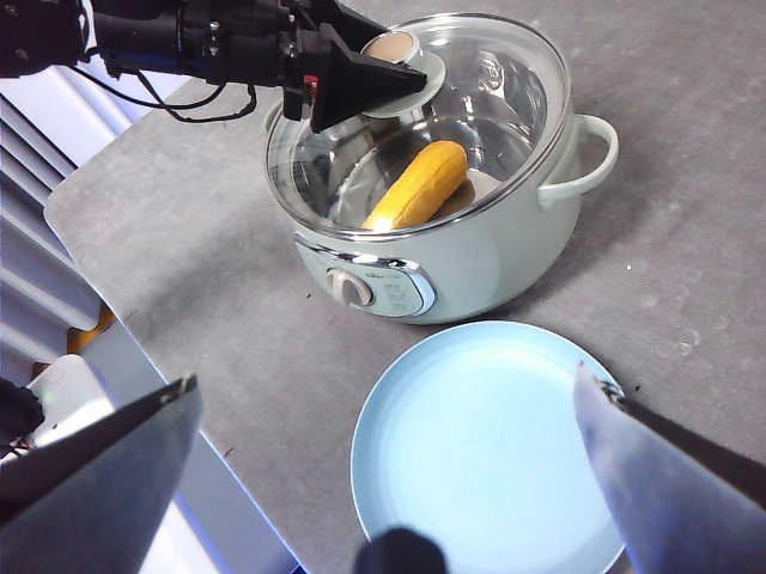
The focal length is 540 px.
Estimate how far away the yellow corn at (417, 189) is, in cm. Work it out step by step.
Physical size ≈ 4.3 cm
Edge pixels: (401, 175), (438, 209)
Size in pixels = √((438 - 401)² + (209 - 175)²) = 50 px
Depth = focal length · physical size / size in pixels = 540 · 4.3 / 50 = 46.4 cm
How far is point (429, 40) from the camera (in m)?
0.461
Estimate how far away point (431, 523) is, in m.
0.375
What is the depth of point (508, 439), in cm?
39.1
